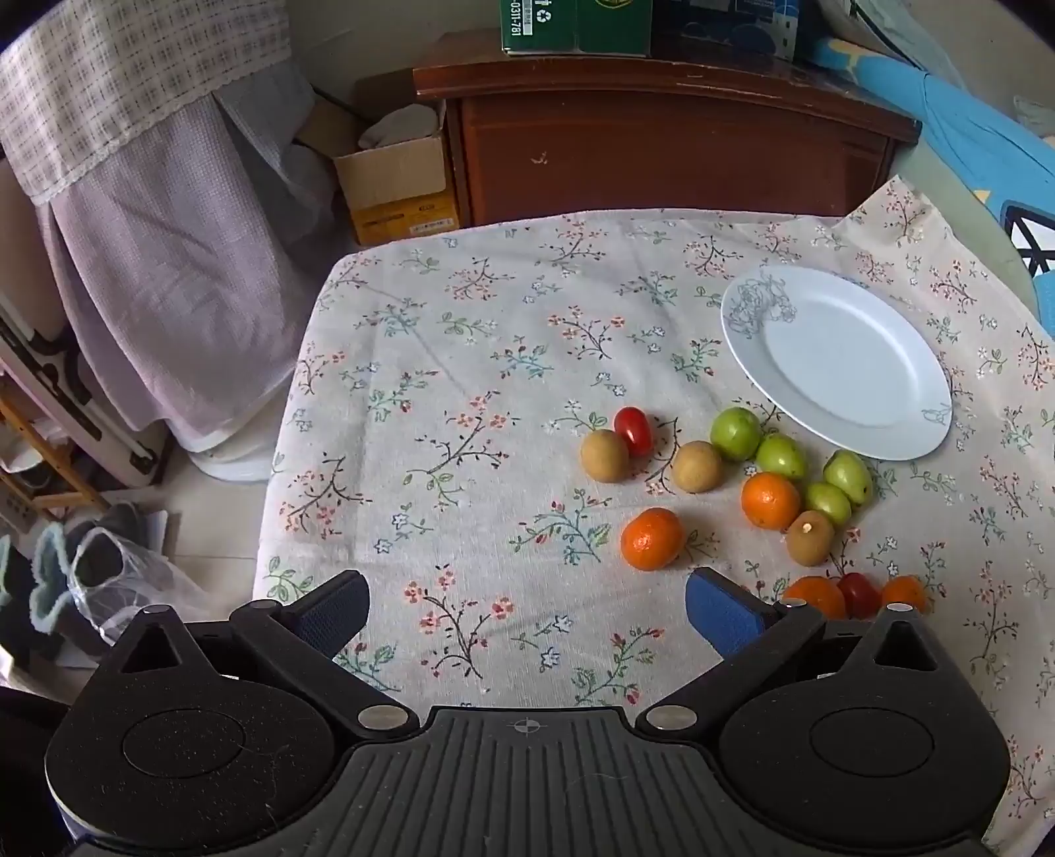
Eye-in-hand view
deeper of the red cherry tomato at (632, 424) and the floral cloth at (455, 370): floral cloth
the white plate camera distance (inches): 13
